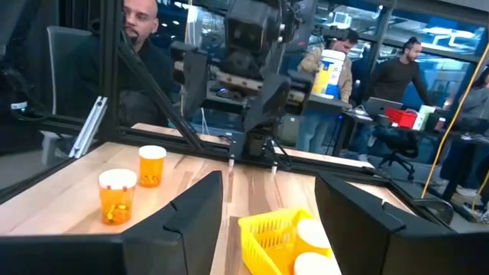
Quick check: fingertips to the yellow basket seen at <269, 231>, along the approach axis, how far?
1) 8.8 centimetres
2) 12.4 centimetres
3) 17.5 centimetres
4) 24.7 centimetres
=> 3)
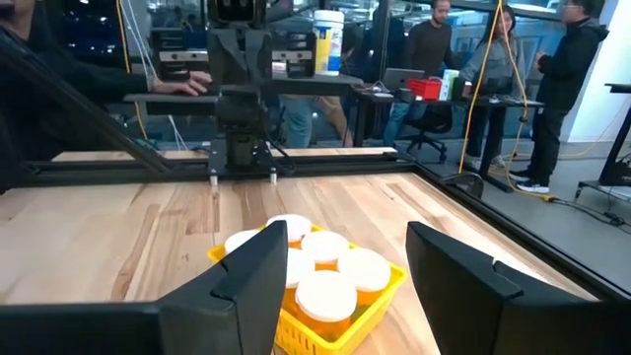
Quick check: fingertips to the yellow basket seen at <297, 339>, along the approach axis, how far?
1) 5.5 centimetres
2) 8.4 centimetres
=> 2)
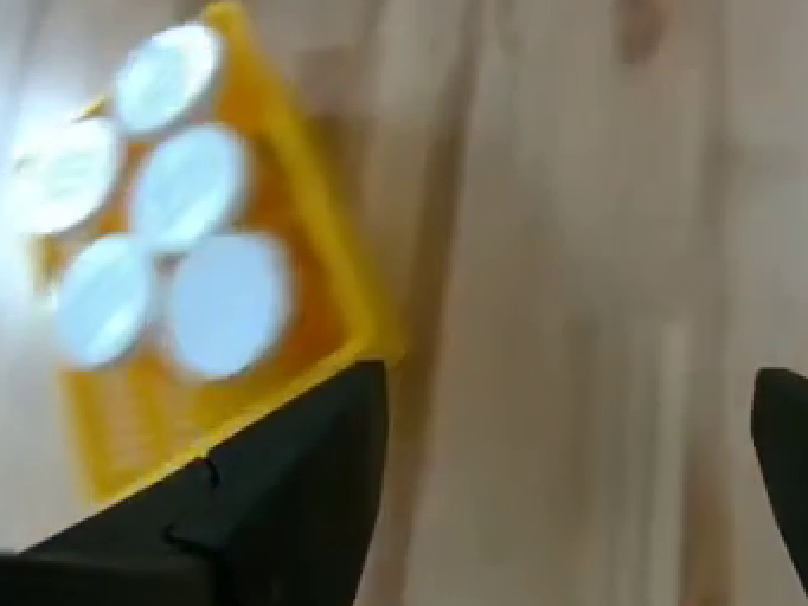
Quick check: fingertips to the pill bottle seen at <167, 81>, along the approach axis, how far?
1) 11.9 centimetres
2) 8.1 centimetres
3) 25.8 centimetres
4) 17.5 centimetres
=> 4)
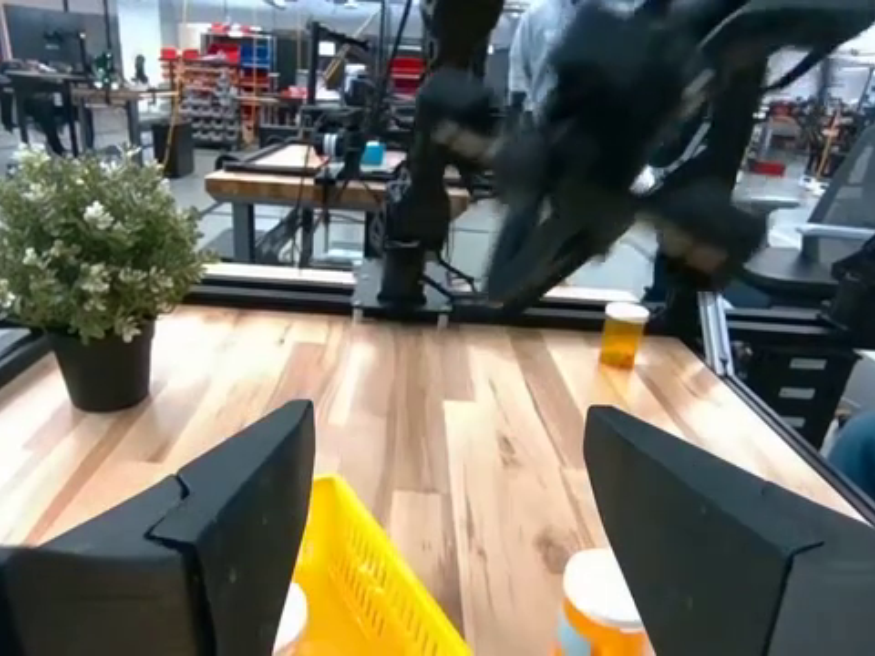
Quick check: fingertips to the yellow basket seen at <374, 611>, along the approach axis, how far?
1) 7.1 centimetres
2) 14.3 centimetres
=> 2)
